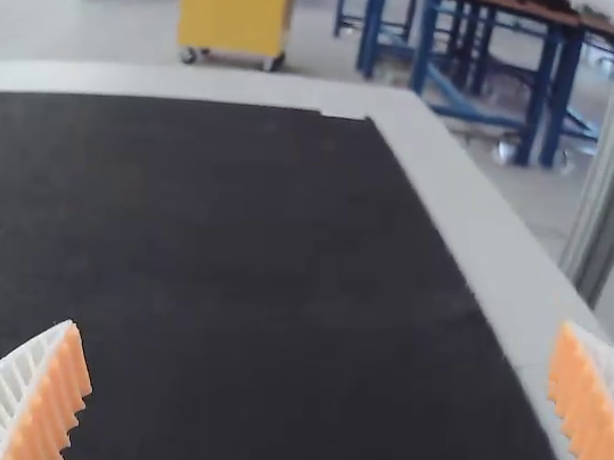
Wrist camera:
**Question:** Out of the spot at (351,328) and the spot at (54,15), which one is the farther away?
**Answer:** spot at (54,15)

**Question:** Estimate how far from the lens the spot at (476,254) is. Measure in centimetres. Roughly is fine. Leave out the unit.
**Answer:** 60

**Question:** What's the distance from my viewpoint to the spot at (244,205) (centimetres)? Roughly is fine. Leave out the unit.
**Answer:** 60

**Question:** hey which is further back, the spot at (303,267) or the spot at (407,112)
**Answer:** spot at (407,112)

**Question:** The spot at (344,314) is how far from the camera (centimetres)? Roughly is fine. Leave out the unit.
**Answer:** 47

